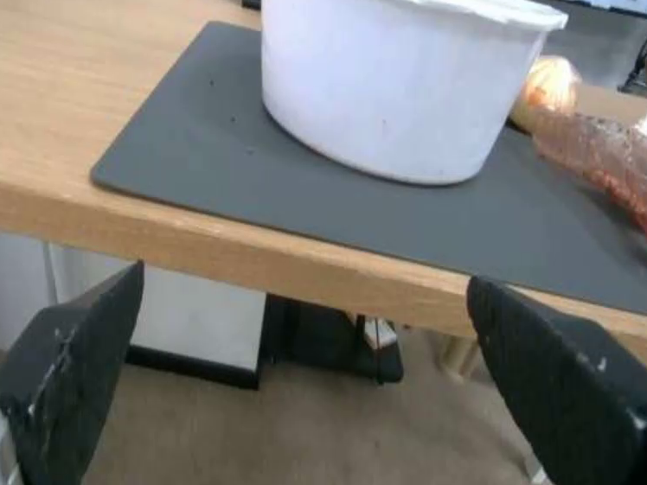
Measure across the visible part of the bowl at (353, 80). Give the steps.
Real size ~ 18.7 cm
Edge pixels: (261, 80), (523, 80)
Size in the image = 523 - 261 = 262 px
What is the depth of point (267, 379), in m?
1.25
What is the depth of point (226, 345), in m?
1.18
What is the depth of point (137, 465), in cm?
101.3
